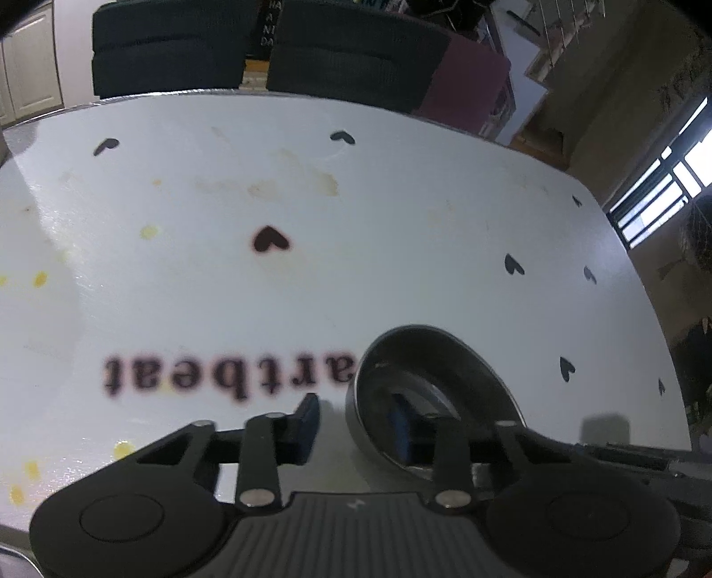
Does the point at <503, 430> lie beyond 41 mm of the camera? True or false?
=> True.
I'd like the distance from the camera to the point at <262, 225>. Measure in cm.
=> Approx. 24.2 cm.
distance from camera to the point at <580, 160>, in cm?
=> Approx. 208.4 cm.
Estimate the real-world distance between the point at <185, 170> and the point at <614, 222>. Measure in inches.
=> Approx. 116.4 in.
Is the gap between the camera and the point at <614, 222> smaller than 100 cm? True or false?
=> False.
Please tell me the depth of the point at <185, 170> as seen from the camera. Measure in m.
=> Approx. 0.245 m.
